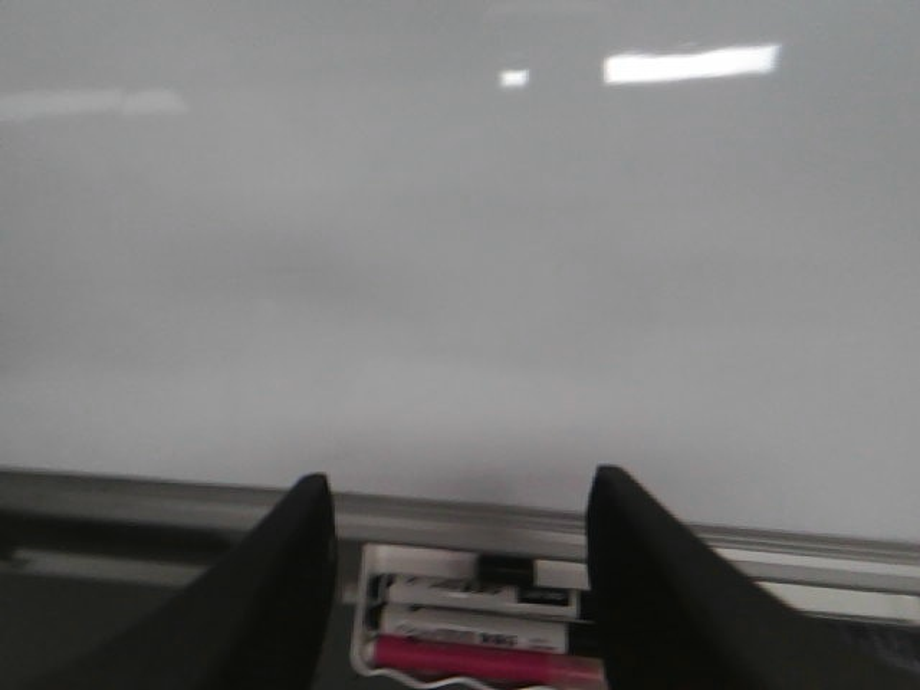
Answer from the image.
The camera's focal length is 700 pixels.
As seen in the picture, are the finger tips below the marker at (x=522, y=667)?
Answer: No.
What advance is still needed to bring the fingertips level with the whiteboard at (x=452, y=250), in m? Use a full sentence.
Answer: Only counting the approach direction, the whiteboard at (x=452, y=250) is forward of the fingertip plane by 0.111 metres.
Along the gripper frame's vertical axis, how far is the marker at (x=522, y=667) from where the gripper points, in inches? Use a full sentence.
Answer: The gripper's vertical error to the marker at (x=522, y=667), expressed in its own frame, is 9.0 inches down.
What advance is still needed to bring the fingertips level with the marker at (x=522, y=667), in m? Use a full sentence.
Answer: Only counting the approach direction, the marker at (x=522, y=667) is forward of the fingertip plane by 0.191 metres.
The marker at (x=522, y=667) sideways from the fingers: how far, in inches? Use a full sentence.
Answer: The horizontal offset in the image from the tool tip to the marker at (x=522, y=667) is 1.3 inches to the right.
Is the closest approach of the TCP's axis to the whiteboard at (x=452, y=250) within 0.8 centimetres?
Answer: No.
